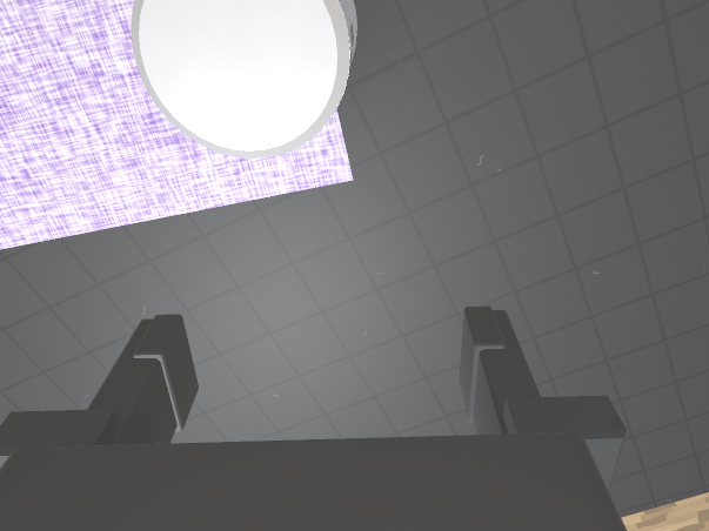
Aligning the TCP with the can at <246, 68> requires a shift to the left.
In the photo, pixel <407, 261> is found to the right of the gripper.
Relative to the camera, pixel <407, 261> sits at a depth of 350 mm.
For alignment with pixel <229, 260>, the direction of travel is left.
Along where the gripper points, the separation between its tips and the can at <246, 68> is 74 mm.
